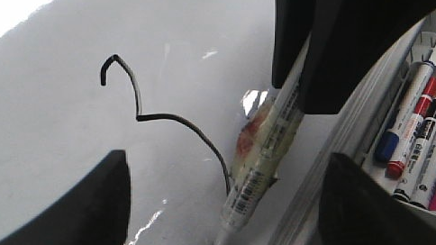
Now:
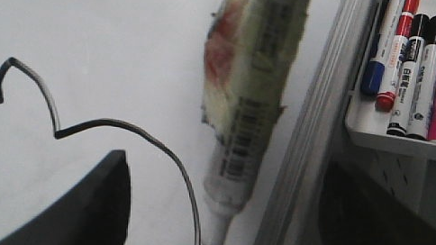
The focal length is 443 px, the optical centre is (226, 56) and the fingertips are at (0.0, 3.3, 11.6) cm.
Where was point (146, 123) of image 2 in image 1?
[202, 125]
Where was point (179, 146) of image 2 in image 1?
[223, 149]
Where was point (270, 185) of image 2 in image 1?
[289, 198]
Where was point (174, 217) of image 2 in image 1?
[212, 203]
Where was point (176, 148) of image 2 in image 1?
[220, 149]
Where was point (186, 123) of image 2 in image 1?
[229, 133]
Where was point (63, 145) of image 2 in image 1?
[141, 127]
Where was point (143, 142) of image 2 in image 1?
[198, 139]
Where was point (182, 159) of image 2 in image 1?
[224, 159]
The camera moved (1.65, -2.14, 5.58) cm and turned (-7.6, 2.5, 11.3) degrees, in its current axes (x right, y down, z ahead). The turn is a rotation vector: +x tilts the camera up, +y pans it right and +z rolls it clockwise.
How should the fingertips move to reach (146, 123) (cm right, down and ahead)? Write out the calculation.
In image 1: (202, 125)
Lens distortion: small
With the camera's turn undone = (202, 125) rotated by (7.6, -2.5, -11.3) degrees = (191, 71)
Shift in y = 71 - 123 = -52 px
Pixels from centre = 71 - 56 = 15 px
Depth = (focal length * move down - pixels from centre * move ahead) / shift = (443 * (-2.14) - 15 * 5.58) / (-52) = (-948.02 - 83.7) / (-52) = -1031.72 / (-52) = 19.8 cm
Right of the camera = (x - centre x) * depth / focal length = (146 - 226) * 19.8 / 443 = -3.6 cm
Down from the camera = (y - centre y) * depth / focal length = (123 - 56) * 19.8 / 443 = 3.0 cm
Offset = (right, down, depth) - fingertips = (-3.6, 3.0, 19.8) - (0.0, 3.3, 11.6) = (-3.6, -0.3, 8.2) cm
Would closing now pinch that exact spot? no
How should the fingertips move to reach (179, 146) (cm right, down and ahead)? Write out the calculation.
In image 1: (223, 149)
Lens distortion: small
With the camera's turn undone = (223, 149) rotated by (7.6, -2.5, -11.3) degrees = (216, 90)
Shift in y = 90 - 146 = -56 px
Pixels from centre = 90 - 56 = 34 px
Depth = (focal length * move down - pixels from centre * move ahead) / shift = (443 * (-2.14) - 34 * 5.58) / (-56) = (-948.02 - 189.72) / (-56) = -1137.74 / (-56) = 20.3 cm
Right of the camera = (x - centre x) * depth / focal length = (179 - 226) * 20.3 / 443 = -2.2 cm
Down from the camera = (y - centre y) * depth / focal length = (146 - 56) * 20.3 / 443 = 4.1 cm
Offset = (right, down, depth) - fingertips = (-2.2, 4.1, 20.3) - (0.0, 3.3, 11.6) = (-2.2, 0.8, 8.7) cm
Would closing now pinch that exact spot? no
